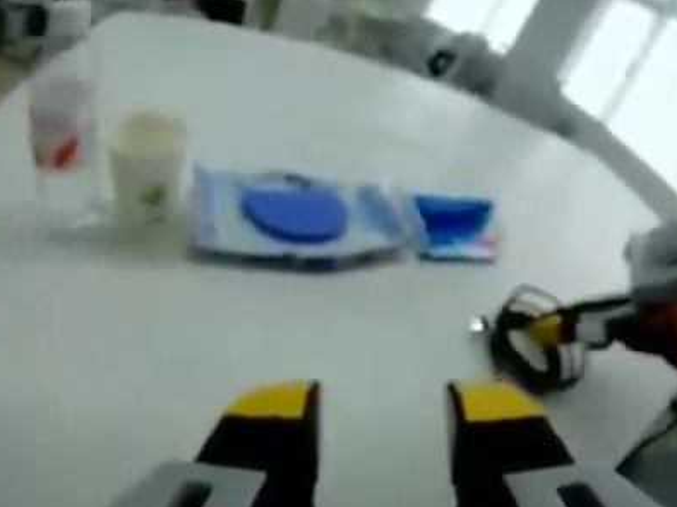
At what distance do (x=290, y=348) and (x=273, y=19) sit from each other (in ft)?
10.240

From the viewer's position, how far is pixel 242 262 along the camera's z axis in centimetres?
29.4

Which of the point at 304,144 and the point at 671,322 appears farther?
the point at 304,144

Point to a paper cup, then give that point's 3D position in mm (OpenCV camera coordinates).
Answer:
(148, 168), at (-132, -56, 222)

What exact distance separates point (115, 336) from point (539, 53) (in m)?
3.402

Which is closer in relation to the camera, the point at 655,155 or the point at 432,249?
the point at 432,249

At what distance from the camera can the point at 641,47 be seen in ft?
5.294

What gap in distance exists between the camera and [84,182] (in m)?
0.223

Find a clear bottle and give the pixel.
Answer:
(62, 139)

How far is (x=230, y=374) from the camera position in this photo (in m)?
0.221

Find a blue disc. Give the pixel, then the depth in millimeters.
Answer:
(293,211), 345 millimeters

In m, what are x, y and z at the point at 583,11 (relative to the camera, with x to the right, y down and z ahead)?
(1.947, -1.979, 1.971)

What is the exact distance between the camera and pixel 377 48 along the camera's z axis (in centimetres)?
260.9

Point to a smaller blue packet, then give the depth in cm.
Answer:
(453, 223), 42.2 cm

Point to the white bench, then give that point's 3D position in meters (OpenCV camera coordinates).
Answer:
(74,345), at (-0.173, 0.061, 0.186)

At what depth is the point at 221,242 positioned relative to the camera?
0.287 meters

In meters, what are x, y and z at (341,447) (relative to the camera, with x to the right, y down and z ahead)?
(-0.001, 0.123, 0.208)

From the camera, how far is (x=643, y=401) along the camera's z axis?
1.052 feet

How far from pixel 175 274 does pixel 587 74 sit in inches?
120.84

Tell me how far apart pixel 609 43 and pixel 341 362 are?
3.075 metres

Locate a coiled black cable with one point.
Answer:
(509,345)

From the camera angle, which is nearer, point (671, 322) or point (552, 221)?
point (671, 322)

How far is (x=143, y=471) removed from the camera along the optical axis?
0.153 metres
